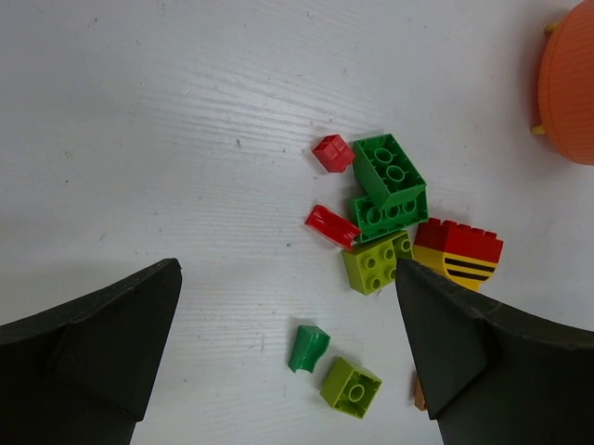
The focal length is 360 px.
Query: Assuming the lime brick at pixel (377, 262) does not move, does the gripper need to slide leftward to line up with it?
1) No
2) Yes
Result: 1
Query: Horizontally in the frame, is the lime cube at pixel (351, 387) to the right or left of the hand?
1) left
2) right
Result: 2
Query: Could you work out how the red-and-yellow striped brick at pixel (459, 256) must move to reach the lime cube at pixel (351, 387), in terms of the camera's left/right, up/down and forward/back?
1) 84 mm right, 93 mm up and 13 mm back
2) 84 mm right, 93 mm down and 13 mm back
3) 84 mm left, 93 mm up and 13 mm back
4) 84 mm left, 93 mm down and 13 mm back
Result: 4
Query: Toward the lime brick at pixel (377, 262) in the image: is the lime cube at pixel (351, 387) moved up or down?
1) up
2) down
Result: 1
